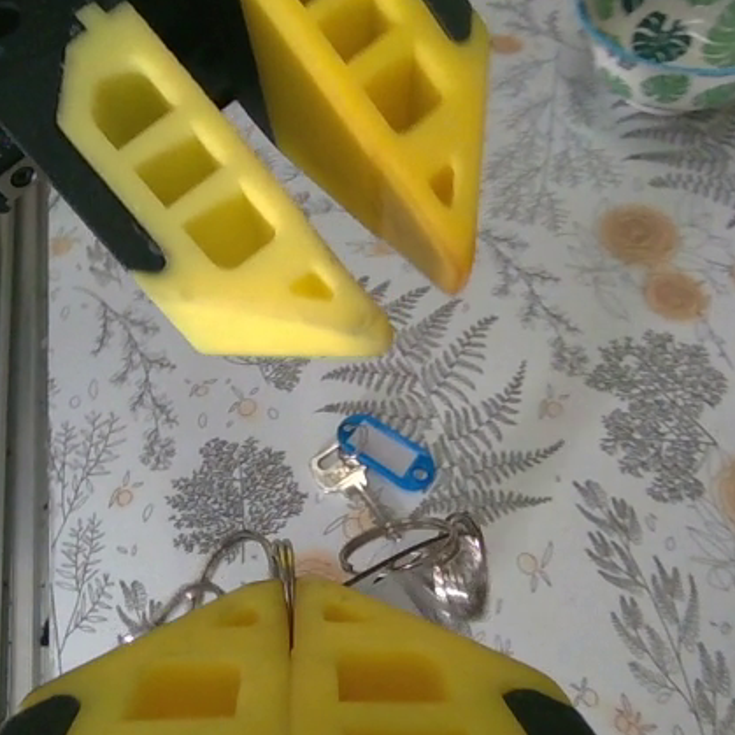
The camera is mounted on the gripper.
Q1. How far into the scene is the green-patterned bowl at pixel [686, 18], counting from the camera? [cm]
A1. It's about 41.3 centimetres away.

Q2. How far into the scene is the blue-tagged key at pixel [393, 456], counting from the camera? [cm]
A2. It's about 31.1 centimetres away.

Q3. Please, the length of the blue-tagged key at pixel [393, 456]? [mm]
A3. Estimated 49 millimetres.

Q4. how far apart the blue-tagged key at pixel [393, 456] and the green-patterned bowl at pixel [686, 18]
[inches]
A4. Approximately 13.2 inches.

